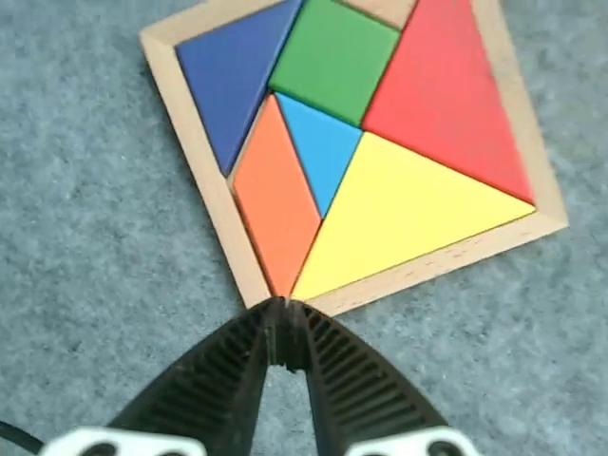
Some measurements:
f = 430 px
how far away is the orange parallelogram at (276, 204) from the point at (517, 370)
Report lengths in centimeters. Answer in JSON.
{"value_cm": 11.2}

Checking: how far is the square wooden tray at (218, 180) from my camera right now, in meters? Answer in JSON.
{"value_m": 0.155}

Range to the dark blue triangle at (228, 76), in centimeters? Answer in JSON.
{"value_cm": 15.1}

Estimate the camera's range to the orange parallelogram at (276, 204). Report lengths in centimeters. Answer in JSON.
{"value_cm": 15.4}

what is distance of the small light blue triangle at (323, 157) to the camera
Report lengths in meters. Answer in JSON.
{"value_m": 0.152}

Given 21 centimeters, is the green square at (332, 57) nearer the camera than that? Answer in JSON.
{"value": true}

